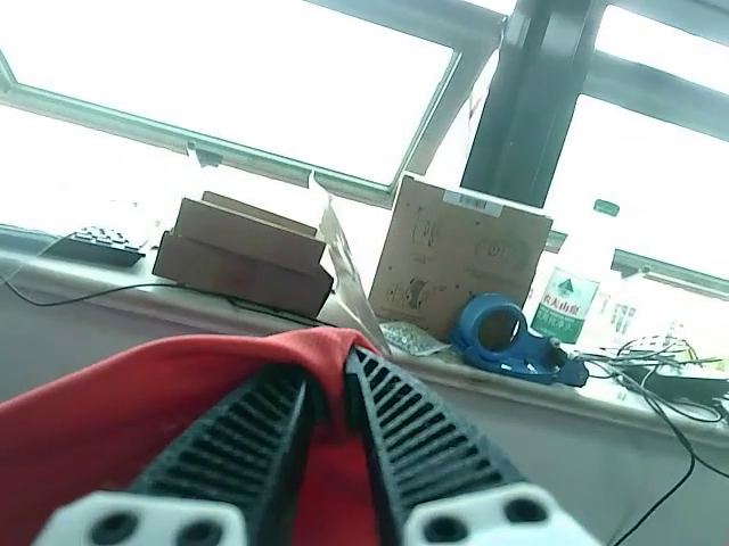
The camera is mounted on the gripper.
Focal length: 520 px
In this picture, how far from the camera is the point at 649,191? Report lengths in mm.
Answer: The point at 649,191 sits about 829 mm away.
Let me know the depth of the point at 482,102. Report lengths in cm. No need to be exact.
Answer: Its depth is about 67 cm.
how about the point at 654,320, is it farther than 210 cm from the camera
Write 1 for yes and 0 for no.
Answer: 0
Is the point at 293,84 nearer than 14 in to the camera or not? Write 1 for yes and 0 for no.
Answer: 0
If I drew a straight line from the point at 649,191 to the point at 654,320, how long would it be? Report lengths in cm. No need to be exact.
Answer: They're about 22 cm apart.
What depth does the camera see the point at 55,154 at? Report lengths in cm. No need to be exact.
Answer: Its depth is about 76 cm.
